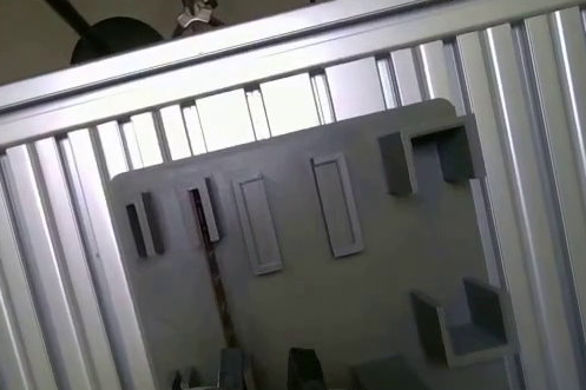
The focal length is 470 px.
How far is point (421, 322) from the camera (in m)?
0.269
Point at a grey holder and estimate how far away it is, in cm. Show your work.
Location: (466, 334)
Opposite edges: (418, 333), (504, 312)
Apparent size = sqrt((504 - 418)**2 + (333 - 312)**2) = 89 px
Real size ~ 4.8 cm
Depth = focal length * real size / apparent size = 470 * 4.8 / 89 = 25.3 cm
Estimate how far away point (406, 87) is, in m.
0.273
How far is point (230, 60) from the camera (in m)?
0.276
